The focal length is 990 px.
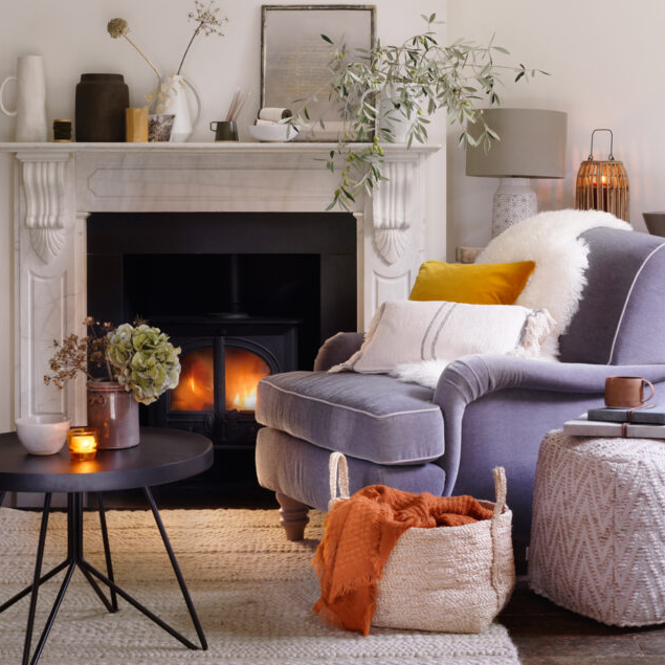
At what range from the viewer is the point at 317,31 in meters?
4.03

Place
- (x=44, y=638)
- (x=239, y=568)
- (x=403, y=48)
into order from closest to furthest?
(x=44, y=638) < (x=239, y=568) < (x=403, y=48)

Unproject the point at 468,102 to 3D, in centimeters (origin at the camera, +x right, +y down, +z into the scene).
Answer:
(54, -91, 392)

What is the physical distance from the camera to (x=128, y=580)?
2617 mm

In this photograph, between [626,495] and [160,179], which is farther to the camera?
[160,179]

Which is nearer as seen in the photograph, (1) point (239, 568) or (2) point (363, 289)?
(1) point (239, 568)

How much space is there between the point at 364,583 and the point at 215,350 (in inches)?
76.8

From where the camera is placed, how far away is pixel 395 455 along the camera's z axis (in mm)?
2486

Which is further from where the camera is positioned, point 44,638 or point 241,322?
point 241,322

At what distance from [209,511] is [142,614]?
1086 mm

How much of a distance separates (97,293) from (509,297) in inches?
71.2

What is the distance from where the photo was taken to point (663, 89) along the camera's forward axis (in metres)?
4.17

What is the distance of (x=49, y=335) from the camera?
4050mm

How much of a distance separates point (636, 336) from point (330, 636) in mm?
1270

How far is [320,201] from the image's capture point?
4.04 meters

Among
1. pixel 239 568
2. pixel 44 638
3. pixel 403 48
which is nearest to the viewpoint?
pixel 44 638

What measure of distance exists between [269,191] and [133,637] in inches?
87.5

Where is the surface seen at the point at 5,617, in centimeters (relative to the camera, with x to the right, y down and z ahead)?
(-78, 68, 235)

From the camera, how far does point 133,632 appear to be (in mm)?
2251

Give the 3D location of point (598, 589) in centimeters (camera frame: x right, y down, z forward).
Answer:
(62, 59, 230)

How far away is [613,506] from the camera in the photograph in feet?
7.37

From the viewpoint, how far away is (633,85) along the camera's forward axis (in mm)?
4189

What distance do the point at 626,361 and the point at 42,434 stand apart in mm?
1646
